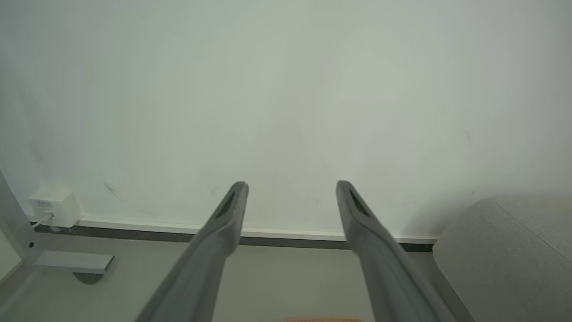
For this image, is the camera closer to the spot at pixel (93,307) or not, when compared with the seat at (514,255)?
No.
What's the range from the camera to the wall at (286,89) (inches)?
About 18.6 inches.
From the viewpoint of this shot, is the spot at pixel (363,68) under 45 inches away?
Yes.
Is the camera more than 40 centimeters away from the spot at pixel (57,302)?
Yes.
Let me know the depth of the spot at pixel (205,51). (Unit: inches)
About 16.8 inches.
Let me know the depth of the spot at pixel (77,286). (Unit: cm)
About 51.2 centimeters.
